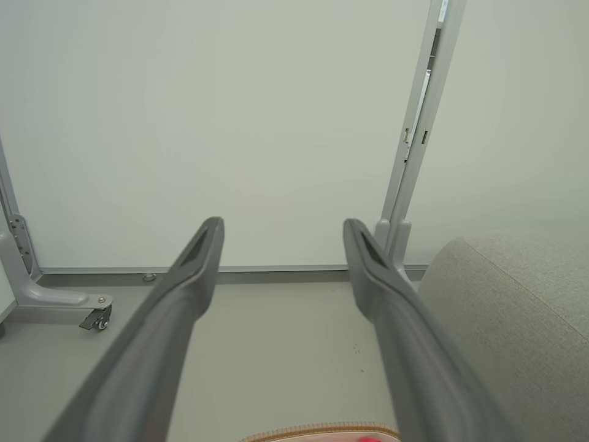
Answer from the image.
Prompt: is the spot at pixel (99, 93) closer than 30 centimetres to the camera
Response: no

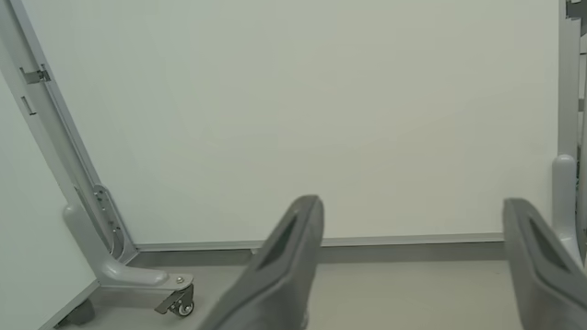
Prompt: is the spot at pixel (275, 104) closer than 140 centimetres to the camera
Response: yes

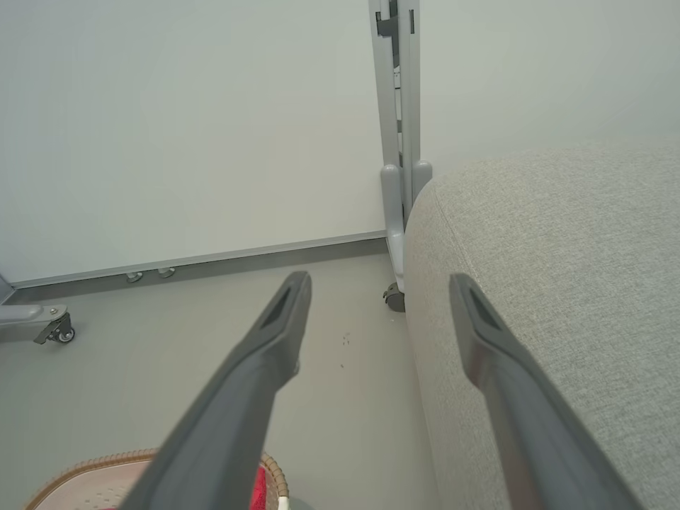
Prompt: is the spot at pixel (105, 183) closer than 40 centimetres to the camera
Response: no

